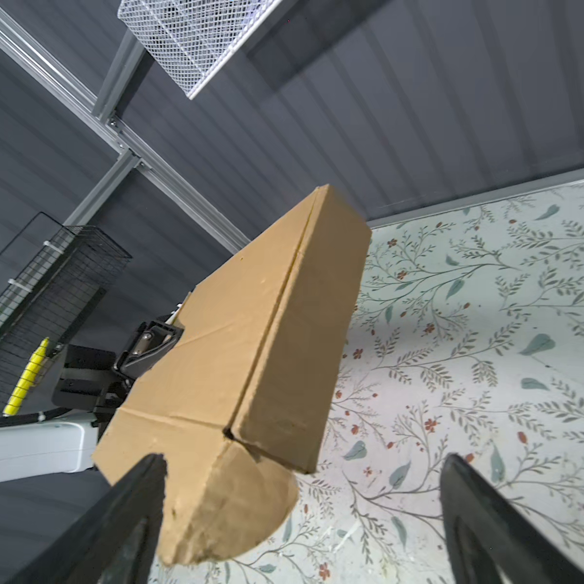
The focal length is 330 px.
Can you see if the plain brown corrugated-cardboard paper box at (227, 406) is left of the fingertips? True or false?
true
How far ahead of your fingertips is the plain brown corrugated-cardboard paper box, counting only the way the gripper faces? Use a full sentence.
Looking down the gripper's axis, the fingertips are behind the plain brown corrugated-cardboard paper box by 5.9 cm.
